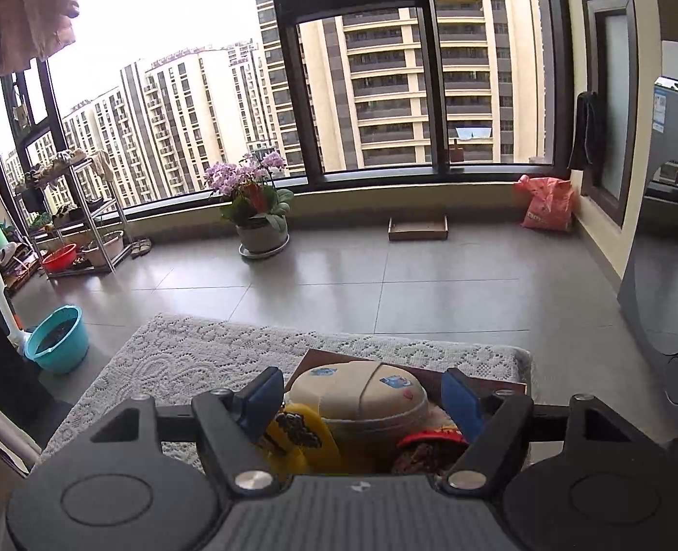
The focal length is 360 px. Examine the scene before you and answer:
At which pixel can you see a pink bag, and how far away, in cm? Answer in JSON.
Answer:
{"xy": [548, 203], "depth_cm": 152.4}

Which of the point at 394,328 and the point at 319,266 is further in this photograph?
the point at 319,266

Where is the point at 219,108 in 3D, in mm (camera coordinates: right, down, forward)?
(-699, -960, 1860)

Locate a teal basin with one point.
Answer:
[57,340]

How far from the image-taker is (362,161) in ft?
6.289

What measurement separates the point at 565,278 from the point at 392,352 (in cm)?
122.7

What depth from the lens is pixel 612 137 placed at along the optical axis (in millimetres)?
1098

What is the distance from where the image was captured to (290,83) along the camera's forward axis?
5.520ft

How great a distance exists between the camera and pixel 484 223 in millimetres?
1750

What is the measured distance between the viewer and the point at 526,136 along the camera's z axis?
5.330ft

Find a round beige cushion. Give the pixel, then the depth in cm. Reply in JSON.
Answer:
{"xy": [361, 392], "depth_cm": 22.8}

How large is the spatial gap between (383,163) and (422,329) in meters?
1.049

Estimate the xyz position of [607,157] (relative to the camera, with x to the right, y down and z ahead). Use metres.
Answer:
(1.133, -0.522, 1.177)

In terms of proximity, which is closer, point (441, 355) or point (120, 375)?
point (441, 355)

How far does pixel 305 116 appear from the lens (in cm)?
178.2

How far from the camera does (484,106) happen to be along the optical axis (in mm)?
1591

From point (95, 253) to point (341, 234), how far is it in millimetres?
1703

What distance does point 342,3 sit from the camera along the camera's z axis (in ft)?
4.560

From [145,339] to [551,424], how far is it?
558mm

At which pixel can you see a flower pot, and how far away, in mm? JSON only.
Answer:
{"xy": [258, 232], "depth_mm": 1753}

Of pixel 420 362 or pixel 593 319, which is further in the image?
pixel 593 319
